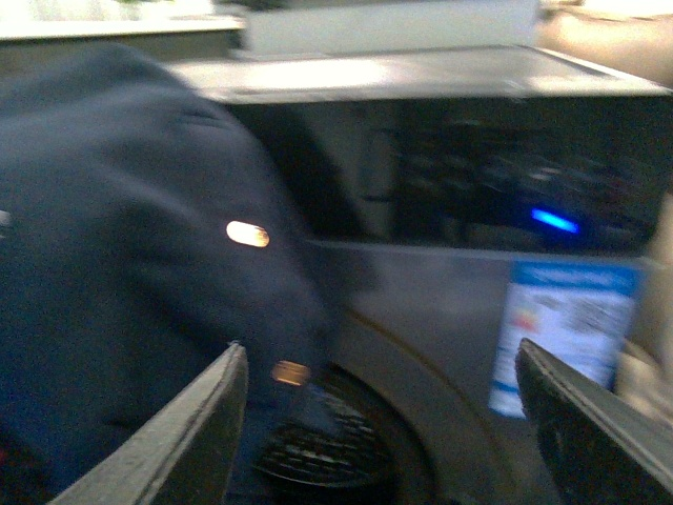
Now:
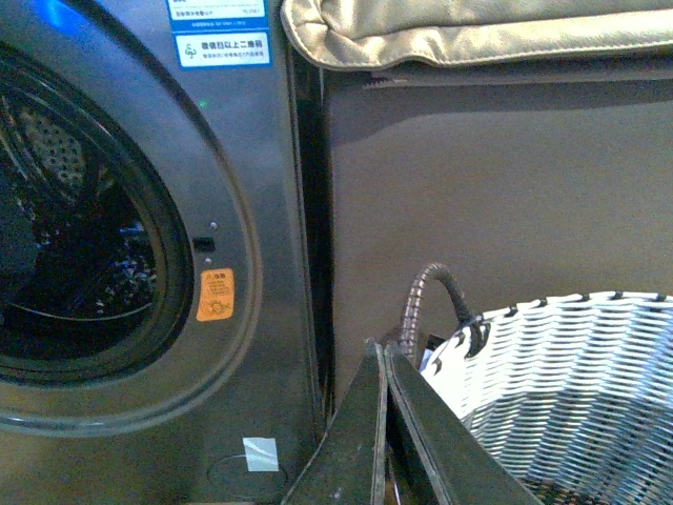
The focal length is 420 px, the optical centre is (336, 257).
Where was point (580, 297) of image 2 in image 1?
out of view
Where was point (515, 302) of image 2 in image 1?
out of view
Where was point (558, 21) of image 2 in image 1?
out of view
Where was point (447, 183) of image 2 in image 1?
out of view
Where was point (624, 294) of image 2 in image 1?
out of view
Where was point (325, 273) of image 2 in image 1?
out of view
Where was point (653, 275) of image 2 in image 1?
out of view
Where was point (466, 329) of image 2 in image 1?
out of view
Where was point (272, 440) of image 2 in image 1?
out of view
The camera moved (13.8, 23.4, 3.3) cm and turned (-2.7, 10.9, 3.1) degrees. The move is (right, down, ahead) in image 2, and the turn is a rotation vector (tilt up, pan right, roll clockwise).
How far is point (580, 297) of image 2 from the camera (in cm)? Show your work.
Same point in image 1: out of view, so can't triangulate
Depth ≈ 37.3 cm
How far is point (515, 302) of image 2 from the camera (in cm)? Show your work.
Same point in image 1: out of view, so can't triangulate
Depth ≈ 43.0 cm
